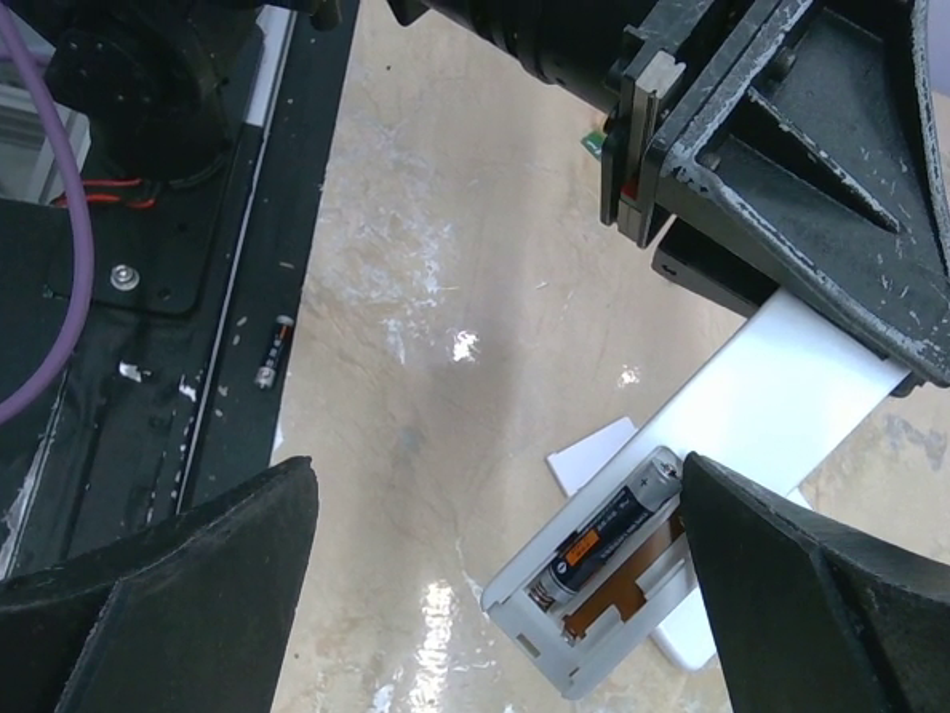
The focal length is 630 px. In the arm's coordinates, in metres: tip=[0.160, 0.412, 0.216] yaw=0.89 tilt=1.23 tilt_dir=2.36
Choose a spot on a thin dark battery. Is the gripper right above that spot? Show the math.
Thin dark battery: at (277, 350)
Spot straight below the gripper: (390, 548)
Gap right in the picture ≈ -0.069 m
Gap up in the picture ≈ 0.106 m
Picture right, in the arm's axes = (cos(yaw), sin(yaw)) = (cos(0.89), sin(0.89)) = (0.629, 0.777)
Picture up, in the arm's axes = (-sin(yaw), cos(yaw)) = (-0.777, 0.629)
Move = gap right · picture right + gap up · picture up = -0.069 · (0.629, 0.777) + 0.106 · (-0.777, 0.629) = (-0.126, 0.013) m
Target = tip + move = (0.160, 0.412) + (-0.126, 0.013) = (0.034, 0.425) m
Distance to move = √((-0.126)² + 0.013²) = 0.127 m
Lined up (within 0.02 m)? 0.127 ≥ 0.02, so no
